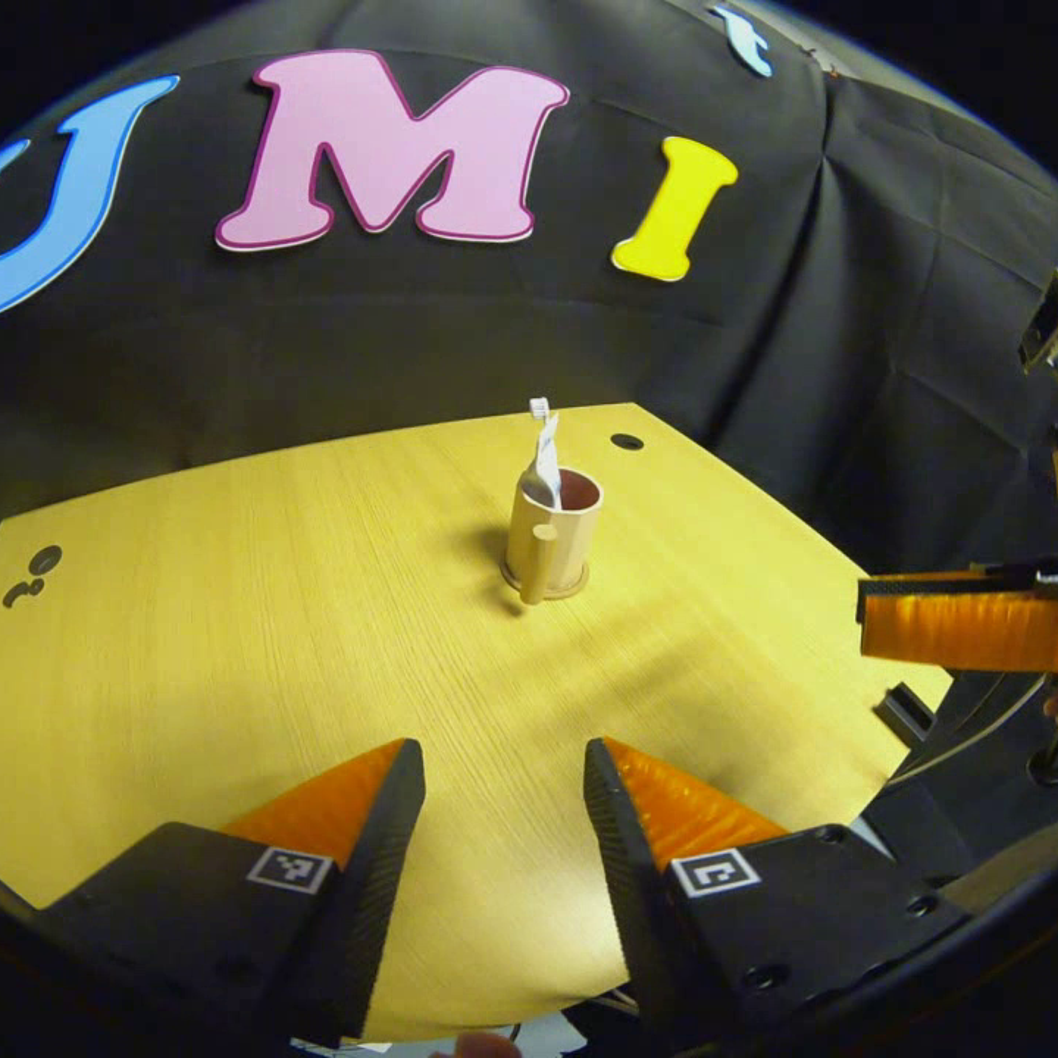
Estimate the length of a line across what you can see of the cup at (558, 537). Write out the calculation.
True size: about 7.0 cm
Opposite edges: (510, 528), (589, 543)
Apparent size = sqrt((589 - 510)^2 + (543 - 528)^2) = 80 px
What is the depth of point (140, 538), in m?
0.409
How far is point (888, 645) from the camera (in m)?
0.149
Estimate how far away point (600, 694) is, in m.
0.363
